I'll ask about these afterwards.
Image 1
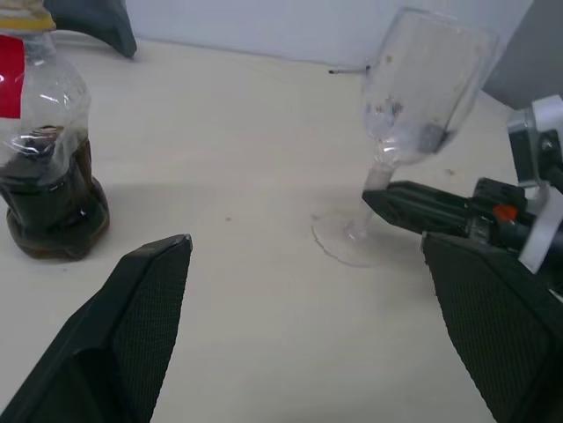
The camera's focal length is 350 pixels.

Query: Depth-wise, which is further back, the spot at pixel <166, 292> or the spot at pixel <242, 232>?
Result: the spot at pixel <242, 232>
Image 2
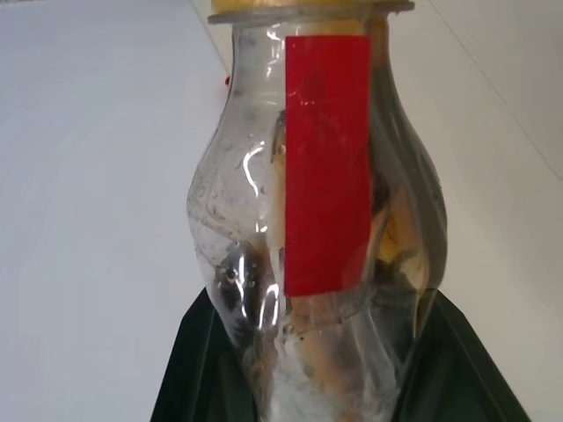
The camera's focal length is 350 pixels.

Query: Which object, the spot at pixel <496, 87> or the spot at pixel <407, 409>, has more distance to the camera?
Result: the spot at pixel <496, 87>
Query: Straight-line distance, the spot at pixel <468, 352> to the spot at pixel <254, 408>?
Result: 42 mm
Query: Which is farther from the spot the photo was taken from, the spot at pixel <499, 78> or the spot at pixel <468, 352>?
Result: the spot at pixel <499, 78>
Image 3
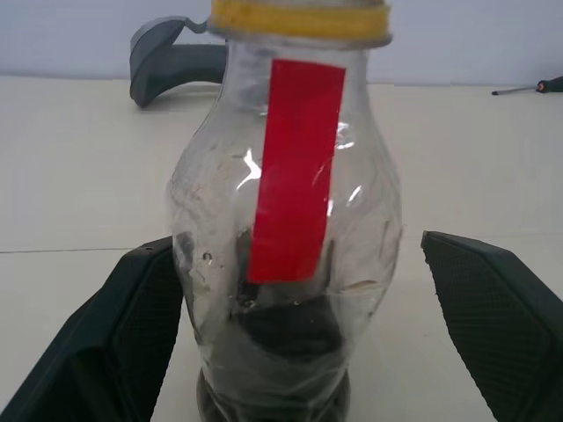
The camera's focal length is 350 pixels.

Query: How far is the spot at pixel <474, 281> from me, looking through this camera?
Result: 76 mm
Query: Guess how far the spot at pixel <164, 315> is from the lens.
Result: 75 mm
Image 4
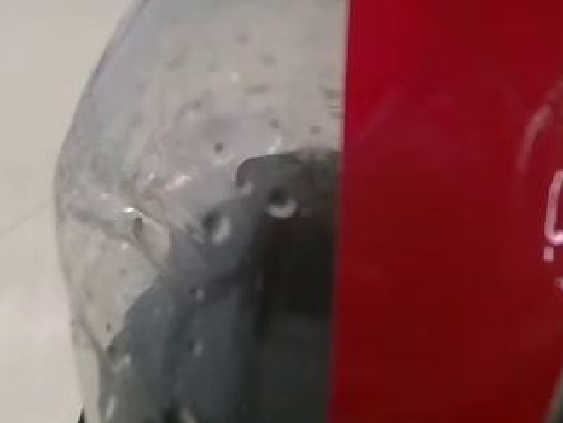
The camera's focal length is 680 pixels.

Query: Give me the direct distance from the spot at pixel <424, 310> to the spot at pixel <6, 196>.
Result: 292 mm
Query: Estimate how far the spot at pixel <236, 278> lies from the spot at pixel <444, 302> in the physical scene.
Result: 30 mm
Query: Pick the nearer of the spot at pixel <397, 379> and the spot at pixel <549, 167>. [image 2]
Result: the spot at pixel <397, 379>
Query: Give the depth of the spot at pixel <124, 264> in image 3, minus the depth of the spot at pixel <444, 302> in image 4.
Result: -25 mm
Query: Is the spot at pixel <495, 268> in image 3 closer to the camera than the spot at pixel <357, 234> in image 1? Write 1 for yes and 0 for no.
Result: 1
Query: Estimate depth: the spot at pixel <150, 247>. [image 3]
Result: 79 mm
